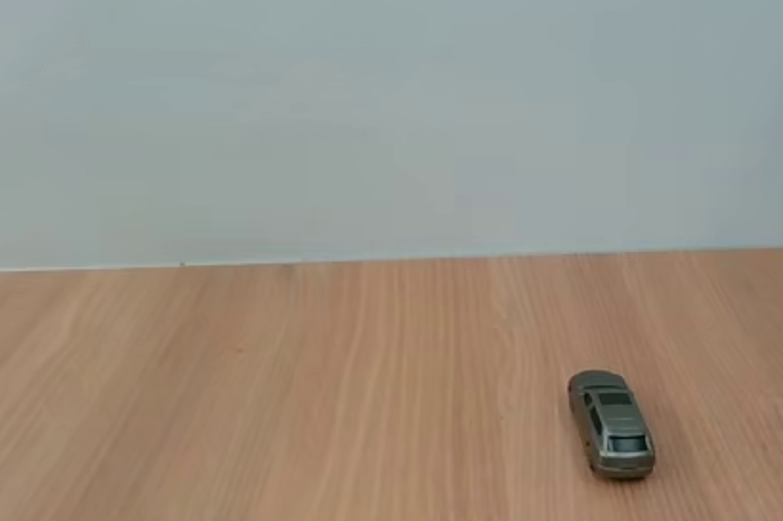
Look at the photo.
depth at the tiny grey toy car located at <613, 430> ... 308 mm
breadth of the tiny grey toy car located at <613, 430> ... 27 mm
